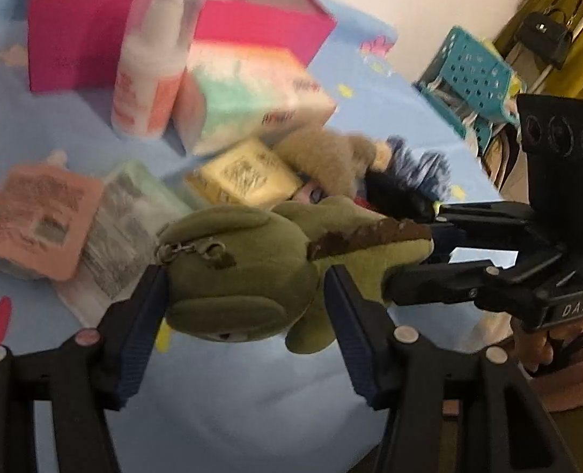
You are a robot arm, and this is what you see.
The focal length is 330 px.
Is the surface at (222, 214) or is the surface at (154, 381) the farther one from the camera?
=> the surface at (154, 381)
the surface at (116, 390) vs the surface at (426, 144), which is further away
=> The surface at (426, 144) is more distant.
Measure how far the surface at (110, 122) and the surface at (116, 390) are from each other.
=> roughly 8.4in
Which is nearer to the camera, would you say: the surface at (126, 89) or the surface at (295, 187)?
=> the surface at (126, 89)
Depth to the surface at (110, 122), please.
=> The camera is 8.2in from the surface at (110, 122).
